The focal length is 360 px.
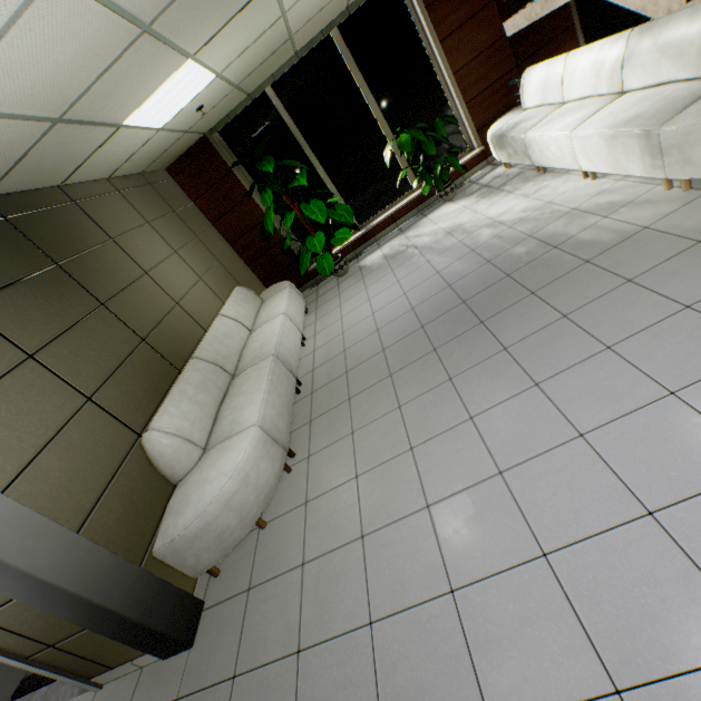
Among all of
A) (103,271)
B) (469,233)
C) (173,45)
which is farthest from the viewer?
(469,233)

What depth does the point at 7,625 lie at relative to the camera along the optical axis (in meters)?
2.32

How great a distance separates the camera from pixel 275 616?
2343 mm

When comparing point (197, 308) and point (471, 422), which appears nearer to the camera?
point (471, 422)

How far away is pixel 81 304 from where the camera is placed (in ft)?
10.9

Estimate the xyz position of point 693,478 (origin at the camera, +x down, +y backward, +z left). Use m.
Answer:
(0.58, -1.62, -1.55)

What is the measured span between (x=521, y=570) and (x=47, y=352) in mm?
3541

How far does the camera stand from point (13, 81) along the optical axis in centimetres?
212

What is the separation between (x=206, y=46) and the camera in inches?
134

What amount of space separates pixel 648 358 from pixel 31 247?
485 centimetres

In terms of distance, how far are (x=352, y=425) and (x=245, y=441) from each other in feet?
3.17

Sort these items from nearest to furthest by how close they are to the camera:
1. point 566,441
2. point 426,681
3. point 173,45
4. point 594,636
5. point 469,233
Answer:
point 594,636 < point 426,681 < point 566,441 < point 173,45 < point 469,233

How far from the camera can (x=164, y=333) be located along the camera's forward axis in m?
4.09

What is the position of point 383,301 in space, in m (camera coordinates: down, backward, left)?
(-0.68, -4.96, -0.46)

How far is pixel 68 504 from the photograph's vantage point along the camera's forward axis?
2.38m

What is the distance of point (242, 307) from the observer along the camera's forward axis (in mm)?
5705

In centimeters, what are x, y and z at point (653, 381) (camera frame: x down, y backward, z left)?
(18, -203, -172)

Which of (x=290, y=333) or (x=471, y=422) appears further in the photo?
(x=290, y=333)

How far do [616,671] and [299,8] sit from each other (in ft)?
20.3

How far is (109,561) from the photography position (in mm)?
2385

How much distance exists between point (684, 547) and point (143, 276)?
16.7 feet

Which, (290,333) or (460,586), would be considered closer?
(460,586)

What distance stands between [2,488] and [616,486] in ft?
11.2
